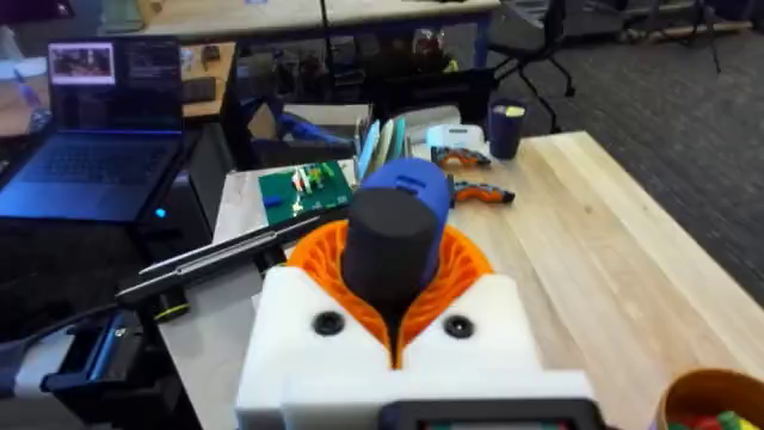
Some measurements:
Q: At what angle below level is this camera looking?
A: about 41°
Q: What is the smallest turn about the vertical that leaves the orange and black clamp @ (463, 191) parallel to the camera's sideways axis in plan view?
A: about 7°
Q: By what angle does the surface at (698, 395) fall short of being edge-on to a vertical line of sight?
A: about 12°
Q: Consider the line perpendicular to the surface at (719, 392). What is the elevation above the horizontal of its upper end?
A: about 8°
